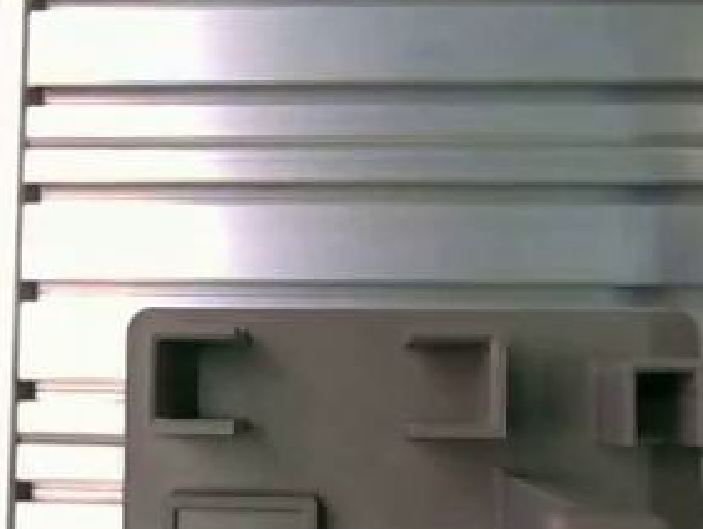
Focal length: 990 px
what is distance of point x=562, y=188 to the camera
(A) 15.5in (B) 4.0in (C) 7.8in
A
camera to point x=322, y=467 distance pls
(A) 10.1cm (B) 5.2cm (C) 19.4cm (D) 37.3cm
D
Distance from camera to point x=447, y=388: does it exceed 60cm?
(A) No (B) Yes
A
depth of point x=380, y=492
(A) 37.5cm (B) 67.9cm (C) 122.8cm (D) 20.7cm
A
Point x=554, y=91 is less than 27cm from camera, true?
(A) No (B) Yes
A
